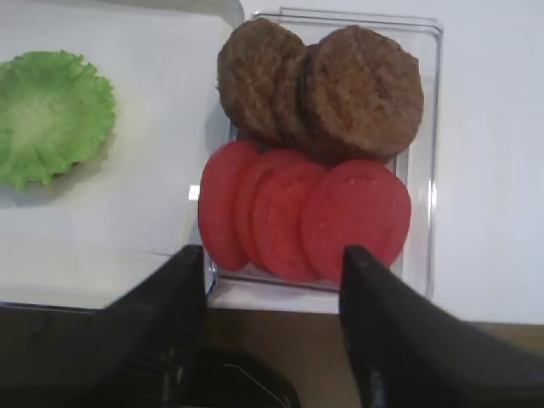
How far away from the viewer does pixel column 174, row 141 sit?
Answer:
0.322 metres
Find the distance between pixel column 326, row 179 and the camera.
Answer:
0.258 metres
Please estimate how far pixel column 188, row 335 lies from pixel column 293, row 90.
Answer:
0.198 metres
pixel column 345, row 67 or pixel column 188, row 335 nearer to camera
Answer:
pixel column 188, row 335
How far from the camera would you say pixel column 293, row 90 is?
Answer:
0.270 metres
